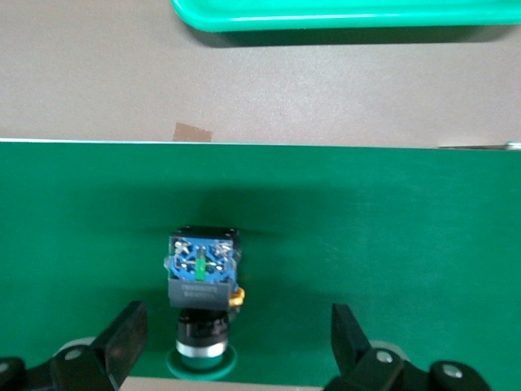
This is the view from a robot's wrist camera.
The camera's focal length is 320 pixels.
tool tip to the green-capped button at (200, 294)	1.0 inches
